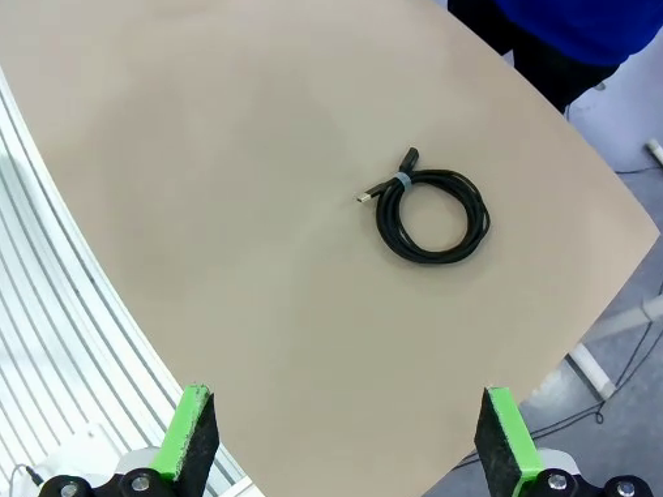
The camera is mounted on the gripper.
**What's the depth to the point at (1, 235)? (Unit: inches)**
25.4

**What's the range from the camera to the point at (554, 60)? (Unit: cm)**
76.4

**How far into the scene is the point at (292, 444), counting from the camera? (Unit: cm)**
44.2

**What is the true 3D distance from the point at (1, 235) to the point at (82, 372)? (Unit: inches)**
11.1

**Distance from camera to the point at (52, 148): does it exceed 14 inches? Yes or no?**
Yes.

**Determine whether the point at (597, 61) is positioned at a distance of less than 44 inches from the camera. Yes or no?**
Yes.

